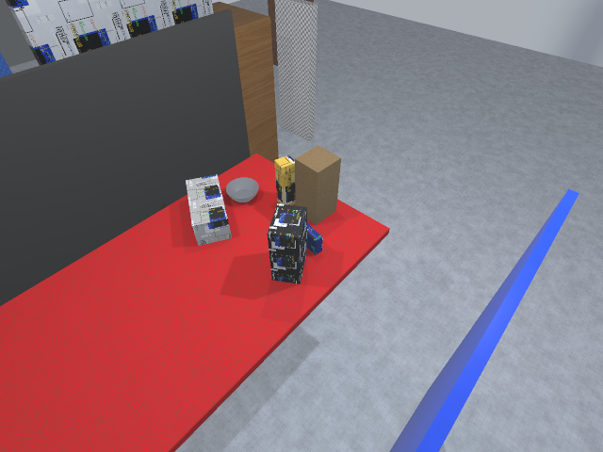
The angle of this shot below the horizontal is 46 deg.
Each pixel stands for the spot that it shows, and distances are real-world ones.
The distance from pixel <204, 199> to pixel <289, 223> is 0.36 m.
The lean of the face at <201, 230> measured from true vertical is 0 deg.
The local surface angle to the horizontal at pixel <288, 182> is 90 deg.
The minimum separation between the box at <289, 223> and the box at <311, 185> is 0.12 m.
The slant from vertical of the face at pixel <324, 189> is 0 deg.
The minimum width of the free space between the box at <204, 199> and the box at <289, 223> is 0.16 m.
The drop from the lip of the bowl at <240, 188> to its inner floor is 0.04 m.
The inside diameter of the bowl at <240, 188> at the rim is 0.11 m.
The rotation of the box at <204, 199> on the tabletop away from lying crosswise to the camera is 73 deg.
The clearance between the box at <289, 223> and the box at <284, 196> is 0.18 m.
